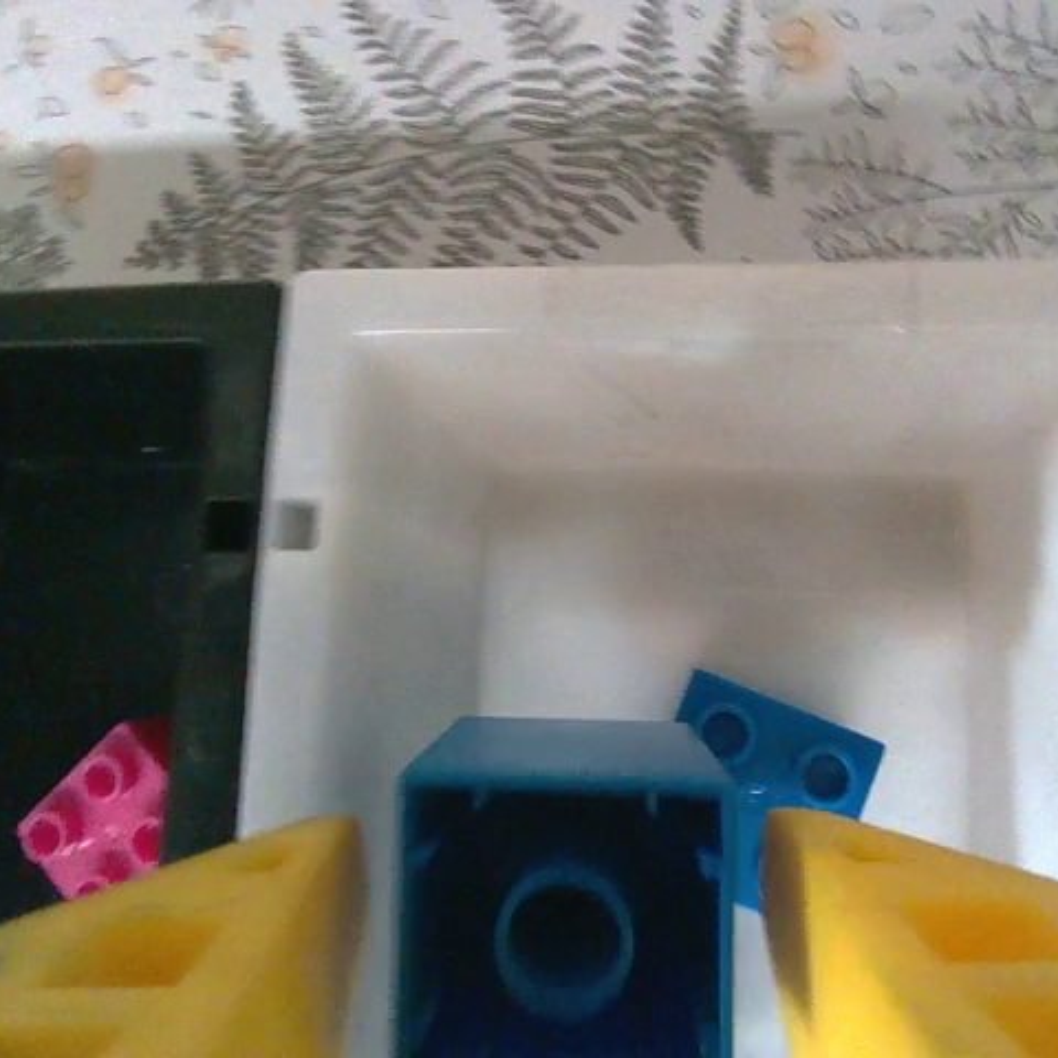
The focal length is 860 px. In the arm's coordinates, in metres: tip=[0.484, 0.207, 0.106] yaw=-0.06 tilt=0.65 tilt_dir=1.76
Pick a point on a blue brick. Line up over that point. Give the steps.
Blue brick: pixel (563, 882)
Where the gripper would land: (564, 856)
Gap right in the image ~ 0.001 m
Gap up in the image ~ -0.002 m
Image right, in the arm's axes = (cos(yaw), sin(yaw)) = (cos(-0.06), sin(-0.06)) = (0.998, -0.060)
Image up, in the arm's axes = (-sin(yaw), cos(yaw)) = (0.060, 0.998)
Move = gap right * image right + gap up * image up = 0.001 * (0.998, -0.060) + (-0.002) * (0.060, 0.998) = (0.001, -0.002) m
New position = tip + move = (0.484, 0.207) + (0.001, -0.002) = (0.485, 0.205) m
Length of the move = sqrt(0.001**2 + (-0.002)**2) = 0.002 m
Lined up to begin with (within 0.02 m)? 0.002 < 0.02, so yes
